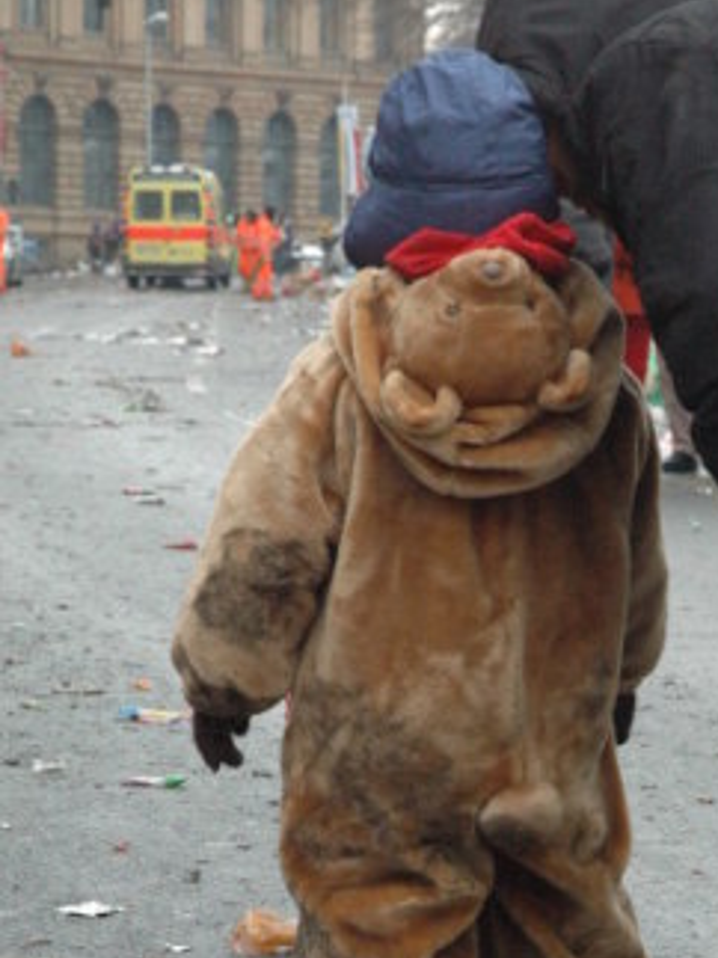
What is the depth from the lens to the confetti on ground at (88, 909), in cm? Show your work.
Edges: (58, 910), (117, 910)
Actual span parallel to the image plane ≈ 11.9 cm
Span in the image = 117 − 58 = 59 px
Focal length ≈ 2530 px
Distance from the camera = focal length × actual span ÷ span in the image = 2530 × 11.9 ÷ 59 = 510.3 cm
